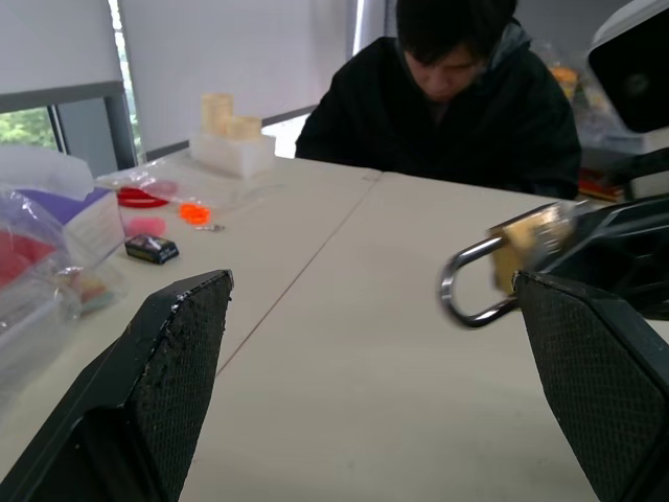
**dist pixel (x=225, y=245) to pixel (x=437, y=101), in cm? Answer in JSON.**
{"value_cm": 55.5}

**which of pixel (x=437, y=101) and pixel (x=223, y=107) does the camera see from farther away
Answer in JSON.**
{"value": "pixel (x=437, y=101)"}

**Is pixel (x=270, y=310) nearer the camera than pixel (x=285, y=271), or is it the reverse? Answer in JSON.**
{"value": "pixel (x=270, y=310)"}

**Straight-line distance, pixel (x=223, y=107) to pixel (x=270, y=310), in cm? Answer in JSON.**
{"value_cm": 41.9}

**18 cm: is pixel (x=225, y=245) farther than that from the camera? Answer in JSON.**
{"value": true}

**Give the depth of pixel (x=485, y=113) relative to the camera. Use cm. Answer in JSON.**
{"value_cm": 79.4}

